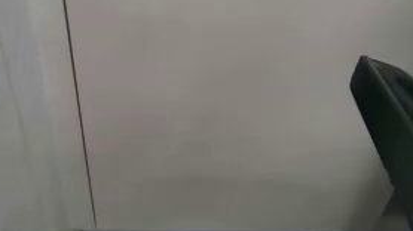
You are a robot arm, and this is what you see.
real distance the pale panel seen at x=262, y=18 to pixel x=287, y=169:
239 millimeters
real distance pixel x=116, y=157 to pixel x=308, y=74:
243 millimeters
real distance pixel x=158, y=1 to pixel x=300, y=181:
331 millimeters
